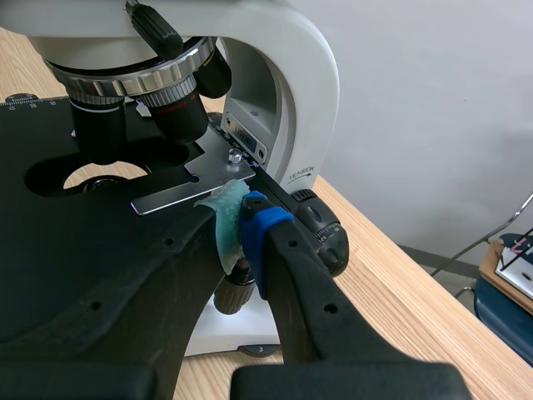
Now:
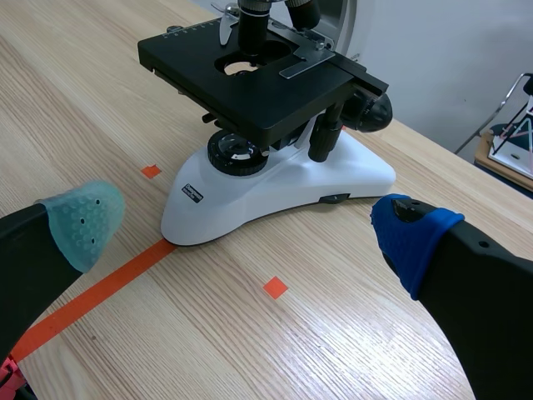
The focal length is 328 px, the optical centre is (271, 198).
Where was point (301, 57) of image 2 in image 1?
[194, 175]
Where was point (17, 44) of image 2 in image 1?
out of view
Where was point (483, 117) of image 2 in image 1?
[494, 223]
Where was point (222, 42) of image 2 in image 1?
[73, 132]
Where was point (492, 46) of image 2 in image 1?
[510, 151]
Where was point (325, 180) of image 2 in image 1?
[244, 329]
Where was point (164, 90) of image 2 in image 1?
hidden
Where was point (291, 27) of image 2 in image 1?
[209, 119]
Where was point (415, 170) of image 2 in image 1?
[390, 310]
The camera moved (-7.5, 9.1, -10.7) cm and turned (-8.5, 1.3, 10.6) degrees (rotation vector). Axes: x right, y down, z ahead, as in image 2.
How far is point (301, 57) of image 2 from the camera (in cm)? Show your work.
Same point in image 1: (194, 175)
Lens distortion: small
Corrected for the turn = (194, 175) rotated by (8.5, -1.3, -10.6) degrees = (177, 141)
Disparity in x = 177 - 301 = -124 px
Pixels from centre = 177 - 271 = -94 px
Depth = (focal length * move right - pixels from centre * move ahead) / disparity = (328 * (-7.5) - (-94) * (-10.7)) / (-124) = (-2460 - 1005.8) / (-124) = -3465.8 / (-124) = 28.0 cm
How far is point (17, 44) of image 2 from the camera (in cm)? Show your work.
Same point in image 1: out of view, so can't triangulate
Depth: about 54.7 cm
